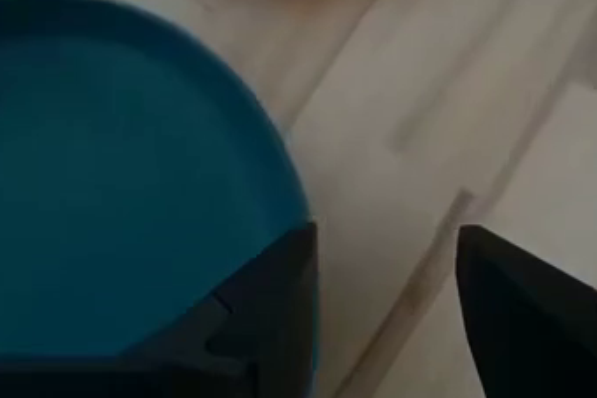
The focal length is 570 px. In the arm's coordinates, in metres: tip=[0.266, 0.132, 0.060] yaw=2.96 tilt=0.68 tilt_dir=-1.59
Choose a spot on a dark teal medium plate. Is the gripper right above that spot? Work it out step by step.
Dark teal medium plate: at (7, 170)
Where the gripper would land: (408, 289)
Error right in the image ~ -0.134 m
Error up in the image ~ 0.041 m
Image right, in the arm's axes = (cos(yaw), sin(yaw)) = (cos(2.96), sin(2.96)) = (-0.984, 0.181)
Image up, in the arm's axes = (-sin(yaw), cos(yaw)) = (-0.181, -0.984)
Move = error right * image right + error up * image up = -0.134 * (-0.984, 0.181) + 0.041 * (-0.181, -0.984) = (0.124, -0.065) m
Target = tip + move = (0.266, 0.132) + (0.124, -0.065) = (0.390, 0.067) m
Length of the move = sqrt(0.124**2 + (-0.065)**2) = 0.140 m
Lined up (within 0.02 m)? 0.140 >= 0.02, so no
